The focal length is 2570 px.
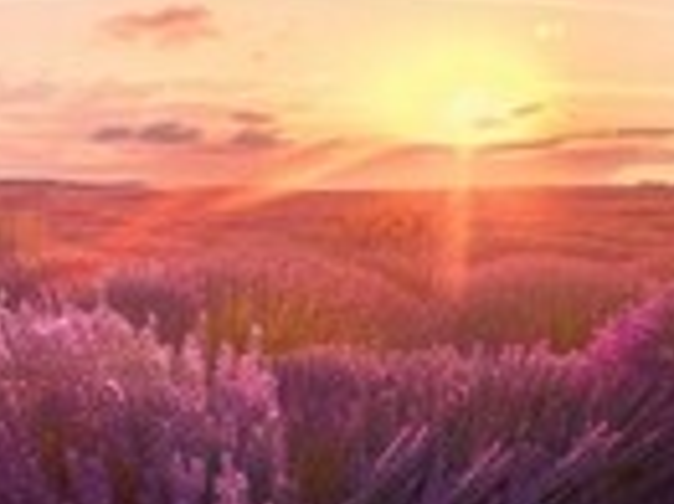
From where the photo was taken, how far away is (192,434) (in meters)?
4.09

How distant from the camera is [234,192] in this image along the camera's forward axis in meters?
68.8

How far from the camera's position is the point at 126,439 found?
416 cm

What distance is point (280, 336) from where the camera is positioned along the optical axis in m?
8.94

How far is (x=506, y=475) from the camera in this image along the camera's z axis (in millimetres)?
4367

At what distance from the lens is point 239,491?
3.70m

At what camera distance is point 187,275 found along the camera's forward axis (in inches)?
420

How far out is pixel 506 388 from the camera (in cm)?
509

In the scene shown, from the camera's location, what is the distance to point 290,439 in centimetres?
455
